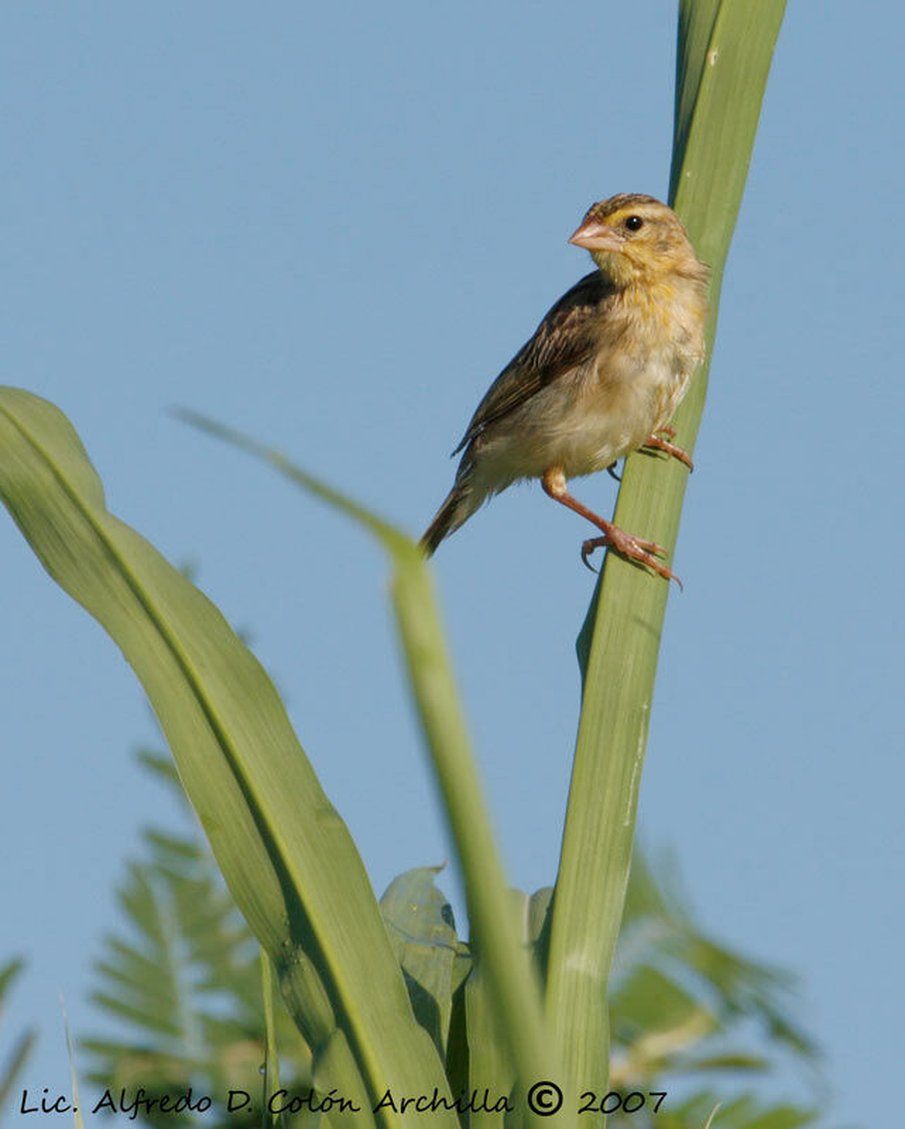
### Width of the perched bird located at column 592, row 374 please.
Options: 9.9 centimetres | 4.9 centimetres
4.9 centimetres

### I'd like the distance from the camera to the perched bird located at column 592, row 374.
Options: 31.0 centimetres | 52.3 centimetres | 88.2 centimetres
52.3 centimetres

